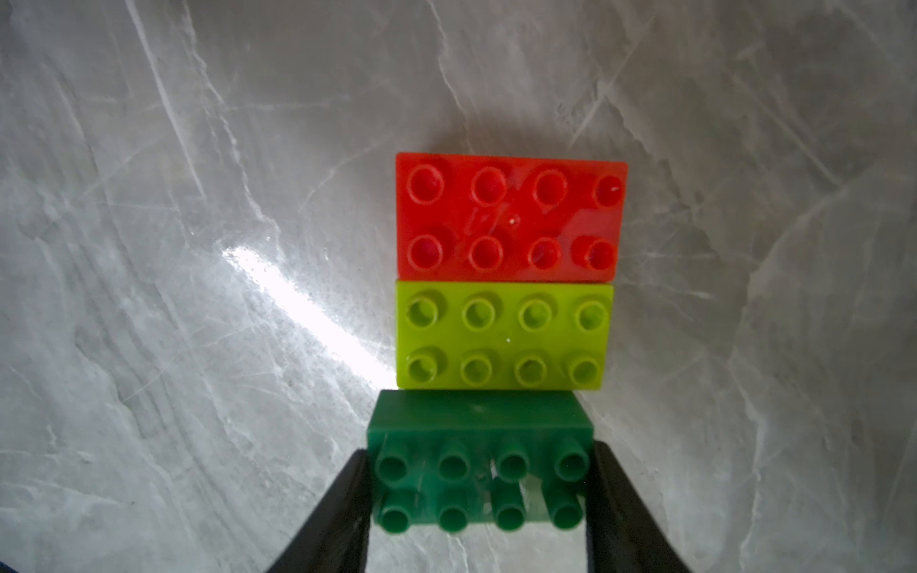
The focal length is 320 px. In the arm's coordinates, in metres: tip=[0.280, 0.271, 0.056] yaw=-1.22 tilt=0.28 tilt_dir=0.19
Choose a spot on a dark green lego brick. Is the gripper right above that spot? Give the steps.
Dark green lego brick: at (473, 456)
Where the gripper would land: (458, 468)
Offset right in the image ≈ 0.004 m
Offset up in the image ≈ 0.007 m
Image right, in the arm's axes = (cos(yaw), sin(yaw)) = (cos(-1.22), sin(-1.22)) = (0.344, -0.939)
Image up, in the arm's axes = (-sin(yaw), cos(yaw)) = (0.939, 0.344)
Move = offset right × image right + offset up × image up = 0.004 × (0.344, -0.939) + 0.007 × (0.939, 0.344) = (0.008, -0.001) m
Goal = tip + move = (0.280, 0.271) + (0.008, -0.001) = (0.288, 0.270) m
Length of the move = √(0.008² + (-0.001)²) = 0.008 m
Lined up (within 0.02 m)? 0.008 < 0.02, so yes
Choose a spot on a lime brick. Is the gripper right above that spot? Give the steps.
Lime brick: at (482, 335)
Where the gripper would land: (458, 468)
Offset right in the image ≈ 0.007 m
Offset up in the image ≈ 0.036 m
Image right, in the arm's axes = (cos(yaw), sin(yaw)) = (cos(-1.22), sin(-1.22)) = (0.344, -0.939)
Image up, in the arm's axes = (-sin(yaw), cos(yaw)) = (0.939, 0.344)
Move = offset right × image right + offset up × image up = 0.007 × (0.344, -0.939) + 0.036 × (0.939, 0.344) = (0.036, 0.006) m
Goal = tip + move = (0.280, 0.271) + (0.036, 0.006) = (0.316, 0.277) m
Length of the move = √(0.036² + 0.006²) = 0.036 m
Lined up (within 0.02 m)? 0.036 ≥ 0.02, so no
